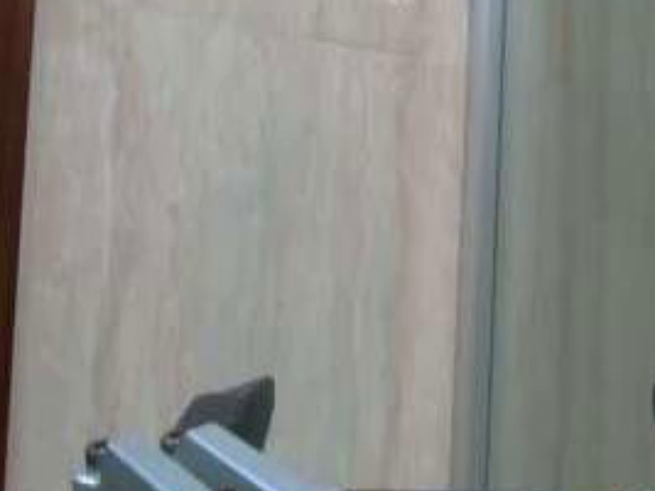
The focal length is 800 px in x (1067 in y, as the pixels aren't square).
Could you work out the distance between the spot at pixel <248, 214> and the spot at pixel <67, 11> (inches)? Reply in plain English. Straight-line distance, the spot at pixel <248, 214> to the spot at pixel <67, 11>: 9.7 inches.
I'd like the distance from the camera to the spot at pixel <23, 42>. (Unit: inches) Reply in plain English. The scene depth at the spot at pixel <23, 42> is 32.2 inches.
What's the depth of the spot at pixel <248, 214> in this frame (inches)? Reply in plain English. Looking through the camera, the spot at pixel <248, 214> is about 35.7 inches away.
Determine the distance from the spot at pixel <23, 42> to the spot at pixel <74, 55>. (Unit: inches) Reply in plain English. The Euclidean distance from the spot at pixel <23, 42> to the spot at pixel <74, 55> measures 2.0 inches.
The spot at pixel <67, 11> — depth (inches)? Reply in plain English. In this image, the depth of the spot at pixel <67, 11> is roughly 33.3 inches.
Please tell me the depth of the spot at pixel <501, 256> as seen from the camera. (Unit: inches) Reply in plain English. From the viewpoint of this photo, the spot at pixel <501, 256> is 38.0 inches away.
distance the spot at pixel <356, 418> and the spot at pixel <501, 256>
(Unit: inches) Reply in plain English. The distance separating the spot at pixel <356, 418> and the spot at pixel <501, 256> is roughly 8.9 inches.
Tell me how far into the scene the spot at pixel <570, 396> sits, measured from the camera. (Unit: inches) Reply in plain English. Seen from the camera, the spot at pixel <570, 396> lies at a depth of 33.0 inches.
